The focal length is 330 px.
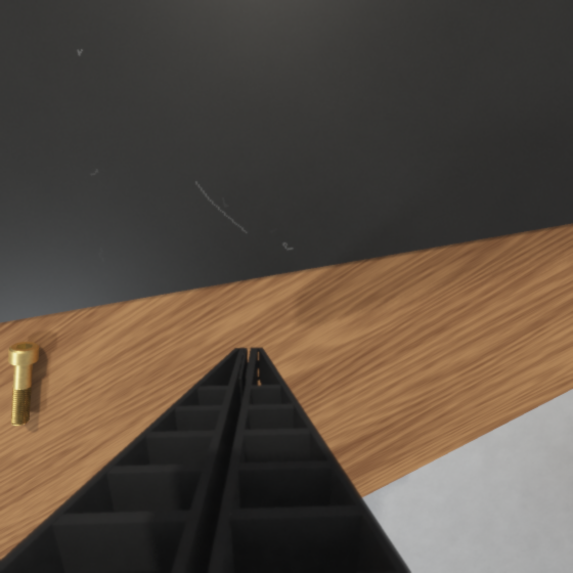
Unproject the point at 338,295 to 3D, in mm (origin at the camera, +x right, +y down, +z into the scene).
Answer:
(21, 3, 129)

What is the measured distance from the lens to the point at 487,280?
5.07 inches

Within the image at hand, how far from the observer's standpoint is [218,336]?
13.2 cm

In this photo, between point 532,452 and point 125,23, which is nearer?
point 125,23

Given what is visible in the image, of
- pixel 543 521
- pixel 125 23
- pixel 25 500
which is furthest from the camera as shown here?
pixel 543 521

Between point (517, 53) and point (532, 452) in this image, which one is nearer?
point (517, 53)

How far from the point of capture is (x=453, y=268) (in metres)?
0.127

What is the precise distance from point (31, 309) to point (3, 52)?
8.8 cm

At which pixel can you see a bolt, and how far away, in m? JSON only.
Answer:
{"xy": [21, 379], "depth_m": 0.127}

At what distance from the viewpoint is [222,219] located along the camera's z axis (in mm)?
120

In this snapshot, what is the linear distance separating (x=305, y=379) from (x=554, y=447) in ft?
4.916

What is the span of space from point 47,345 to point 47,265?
3.4 centimetres

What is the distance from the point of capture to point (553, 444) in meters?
1.161

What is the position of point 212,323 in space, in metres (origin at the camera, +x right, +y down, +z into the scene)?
(-0.030, 0.015, 0.131)

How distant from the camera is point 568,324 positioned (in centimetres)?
13.4

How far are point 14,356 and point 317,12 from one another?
16.2 cm

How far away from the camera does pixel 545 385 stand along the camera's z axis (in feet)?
0.461

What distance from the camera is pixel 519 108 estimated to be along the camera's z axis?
4.46 inches
